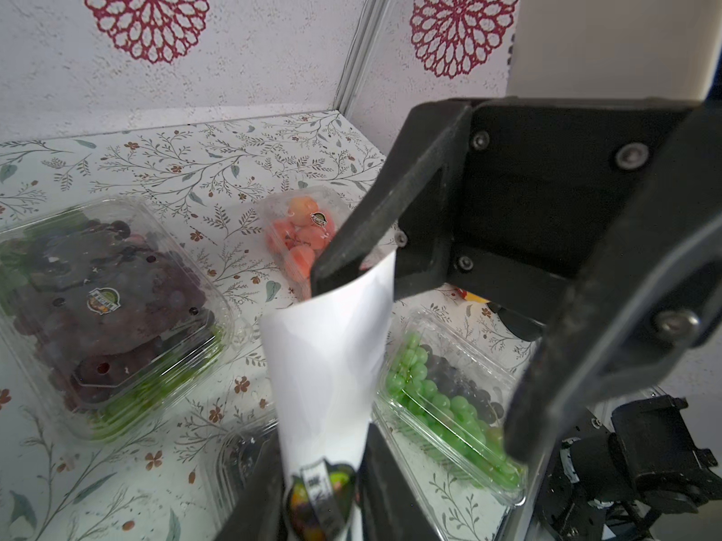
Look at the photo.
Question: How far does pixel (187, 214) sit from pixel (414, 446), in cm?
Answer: 39.7 cm

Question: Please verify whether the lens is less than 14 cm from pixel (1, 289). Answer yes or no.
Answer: no

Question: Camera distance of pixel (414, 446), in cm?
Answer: 34.4 cm

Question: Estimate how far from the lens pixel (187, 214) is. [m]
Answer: 0.400 m

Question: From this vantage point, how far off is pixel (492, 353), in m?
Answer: 0.476 m

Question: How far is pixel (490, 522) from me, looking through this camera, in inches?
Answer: 13.2 in

